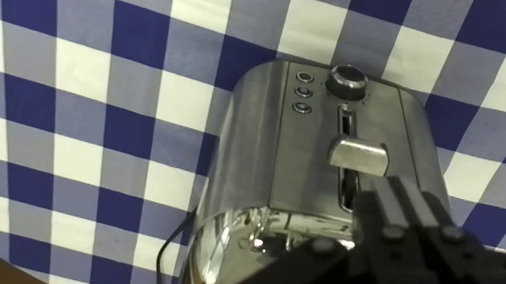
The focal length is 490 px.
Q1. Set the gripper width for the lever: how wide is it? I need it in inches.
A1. 0.7 inches

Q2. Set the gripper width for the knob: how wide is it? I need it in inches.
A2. 1.0 inches

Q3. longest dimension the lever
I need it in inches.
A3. 1.2 inches

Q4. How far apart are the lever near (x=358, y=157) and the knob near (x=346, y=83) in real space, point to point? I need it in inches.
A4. 3.3 inches

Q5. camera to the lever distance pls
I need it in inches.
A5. 9.9 inches

